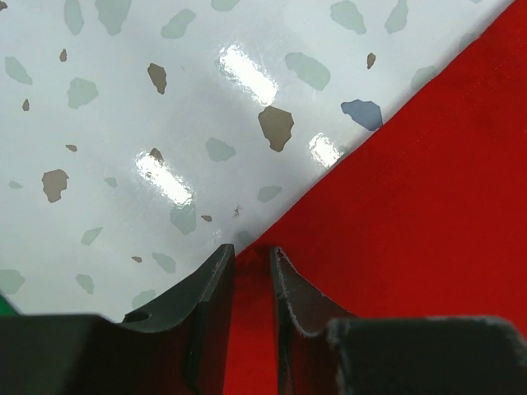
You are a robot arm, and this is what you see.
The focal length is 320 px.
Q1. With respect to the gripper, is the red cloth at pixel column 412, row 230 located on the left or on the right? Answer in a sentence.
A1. The red cloth at pixel column 412, row 230 lies to the gripper's right.

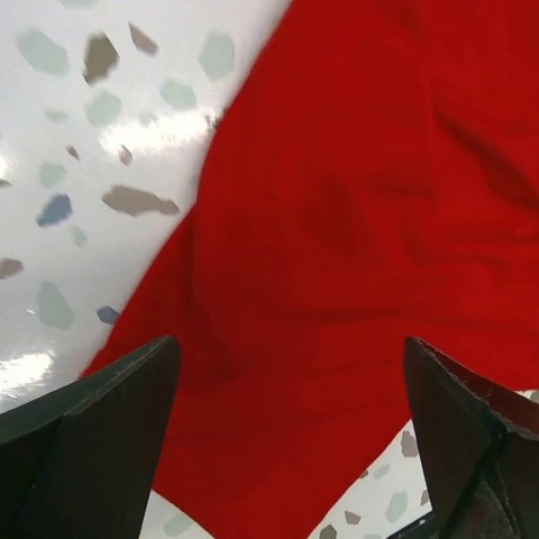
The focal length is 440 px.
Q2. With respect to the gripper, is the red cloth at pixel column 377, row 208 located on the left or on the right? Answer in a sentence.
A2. The red cloth at pixel column 377, row 208 lies to the gripper's right.

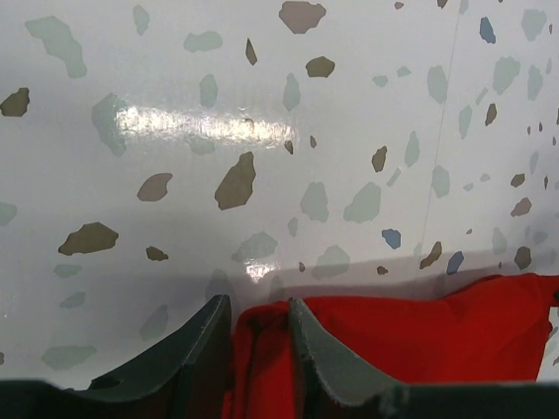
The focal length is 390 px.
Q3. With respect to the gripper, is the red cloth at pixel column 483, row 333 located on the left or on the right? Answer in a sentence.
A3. The red cloth at pixel column 483, row 333 lies to the gripper's right.

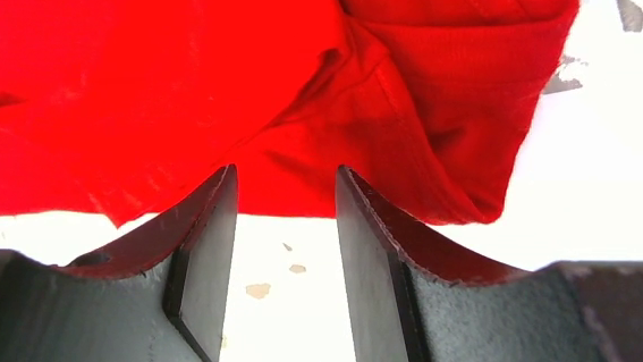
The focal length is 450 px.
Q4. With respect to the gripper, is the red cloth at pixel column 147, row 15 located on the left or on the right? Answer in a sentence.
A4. The red cloth at pixel column 147, row 15 lies to the gripper's left.

